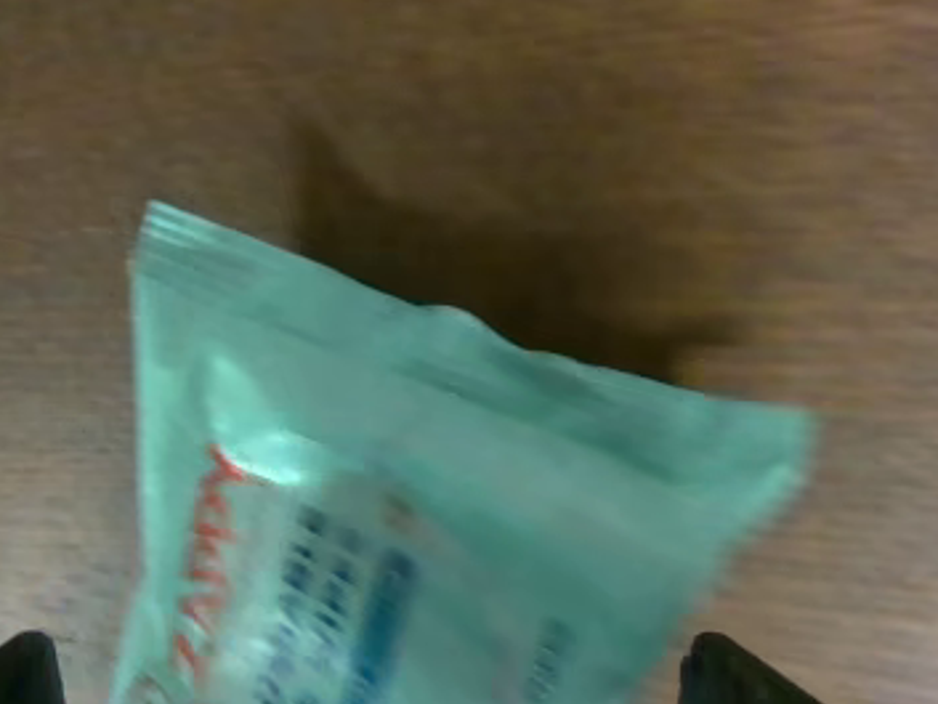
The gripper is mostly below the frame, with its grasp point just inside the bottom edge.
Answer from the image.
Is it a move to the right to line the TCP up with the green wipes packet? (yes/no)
Yes

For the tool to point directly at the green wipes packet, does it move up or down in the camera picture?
Up

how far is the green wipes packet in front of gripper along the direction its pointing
0.7 centimeters

